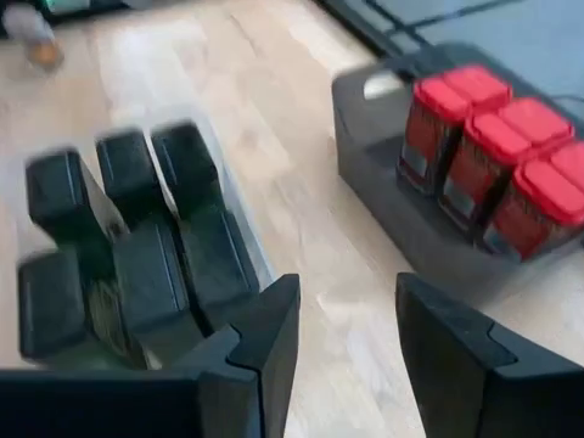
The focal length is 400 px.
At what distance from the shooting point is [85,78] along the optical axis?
460 mm

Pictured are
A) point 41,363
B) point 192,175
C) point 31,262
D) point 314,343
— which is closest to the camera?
point 41,363

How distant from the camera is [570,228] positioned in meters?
0.218

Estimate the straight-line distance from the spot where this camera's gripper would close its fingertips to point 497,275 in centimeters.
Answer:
14.5

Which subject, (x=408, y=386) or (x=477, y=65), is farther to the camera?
(x=477, y=65)

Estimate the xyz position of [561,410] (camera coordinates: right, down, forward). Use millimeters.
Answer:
(31, 22, 44)

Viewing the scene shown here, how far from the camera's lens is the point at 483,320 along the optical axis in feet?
0.242

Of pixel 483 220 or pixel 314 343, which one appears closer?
pixel 314 343

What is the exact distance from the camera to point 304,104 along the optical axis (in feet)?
1.372

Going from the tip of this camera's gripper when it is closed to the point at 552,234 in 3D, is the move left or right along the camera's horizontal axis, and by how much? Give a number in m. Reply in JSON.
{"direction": "right", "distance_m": 0.140}

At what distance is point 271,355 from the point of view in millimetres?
65

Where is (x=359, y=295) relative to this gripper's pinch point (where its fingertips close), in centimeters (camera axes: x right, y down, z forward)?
(3.4, 3.6, 17.3)

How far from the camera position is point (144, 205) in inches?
9.70

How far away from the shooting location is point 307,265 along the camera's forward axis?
0.299 m

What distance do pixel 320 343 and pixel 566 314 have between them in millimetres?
175

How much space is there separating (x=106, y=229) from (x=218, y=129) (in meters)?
0.179

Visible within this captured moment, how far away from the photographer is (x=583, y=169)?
0.232 meters

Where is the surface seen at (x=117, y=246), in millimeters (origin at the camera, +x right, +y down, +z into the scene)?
(-92, 14, 211)

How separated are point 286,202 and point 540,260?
0.636 feet

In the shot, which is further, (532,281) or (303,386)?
(532,281)

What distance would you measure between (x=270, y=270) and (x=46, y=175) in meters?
0.158

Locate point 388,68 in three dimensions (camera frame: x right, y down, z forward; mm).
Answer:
(80, -124, 321)

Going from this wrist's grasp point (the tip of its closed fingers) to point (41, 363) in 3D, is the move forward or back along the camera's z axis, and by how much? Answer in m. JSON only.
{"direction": "forward", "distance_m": 0.075}

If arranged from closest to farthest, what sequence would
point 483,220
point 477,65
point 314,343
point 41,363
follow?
point 41,363, point 314,343, point 483,220, point 477,65

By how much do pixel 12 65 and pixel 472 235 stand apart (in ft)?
1.789

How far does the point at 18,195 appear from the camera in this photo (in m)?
0.353

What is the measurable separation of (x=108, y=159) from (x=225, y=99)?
0.664 feet
